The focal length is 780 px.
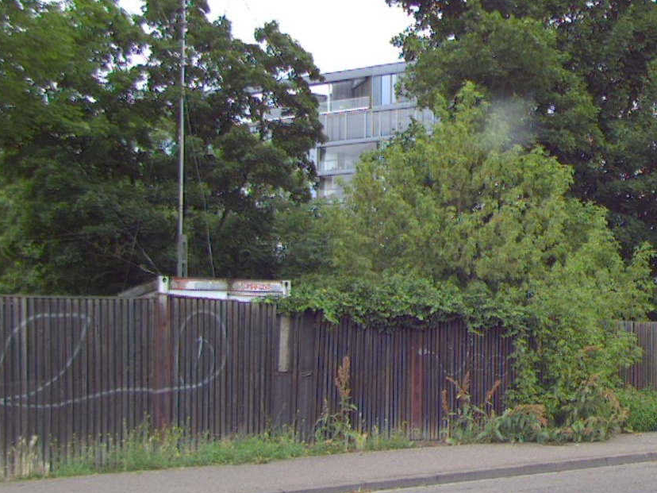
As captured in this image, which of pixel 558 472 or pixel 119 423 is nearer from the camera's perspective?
pixel 558 472

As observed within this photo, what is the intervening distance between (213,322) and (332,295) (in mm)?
1766

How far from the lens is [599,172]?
20732 mm

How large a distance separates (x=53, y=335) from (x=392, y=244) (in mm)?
9088

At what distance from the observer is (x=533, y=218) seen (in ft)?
51.9

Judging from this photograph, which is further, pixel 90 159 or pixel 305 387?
pixel 90 159

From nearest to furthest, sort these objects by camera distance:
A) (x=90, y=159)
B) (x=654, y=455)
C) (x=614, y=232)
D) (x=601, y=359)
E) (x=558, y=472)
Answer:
1. (x=558, y=472)
2. (x=654, y=455)
3. (x=601, y=359)
4. (x=614, y=232)
5. (x=90, y=159)

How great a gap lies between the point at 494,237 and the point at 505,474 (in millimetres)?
7129

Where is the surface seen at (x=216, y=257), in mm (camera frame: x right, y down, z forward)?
(-4807, 505, 35078)

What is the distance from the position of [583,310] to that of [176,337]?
276 inches

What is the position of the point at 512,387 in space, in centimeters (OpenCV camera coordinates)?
(315, 228, 1290)

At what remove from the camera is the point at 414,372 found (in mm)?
12169

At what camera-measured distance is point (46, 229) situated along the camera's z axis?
1198 inches

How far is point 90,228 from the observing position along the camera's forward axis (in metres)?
27.7

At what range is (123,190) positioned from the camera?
28.0m

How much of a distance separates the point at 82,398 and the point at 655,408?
9.95 metres

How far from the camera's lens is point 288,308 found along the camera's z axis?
11.0 metres

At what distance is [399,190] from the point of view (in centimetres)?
1748

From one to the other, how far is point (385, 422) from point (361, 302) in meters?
1.84

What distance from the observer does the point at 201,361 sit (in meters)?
10.4

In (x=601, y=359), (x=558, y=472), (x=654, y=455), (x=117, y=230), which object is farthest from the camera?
(x=117, y=230)

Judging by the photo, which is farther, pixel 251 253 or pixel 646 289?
pixel 251 253

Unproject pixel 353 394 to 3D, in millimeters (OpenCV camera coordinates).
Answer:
(381, 2112, 11526)
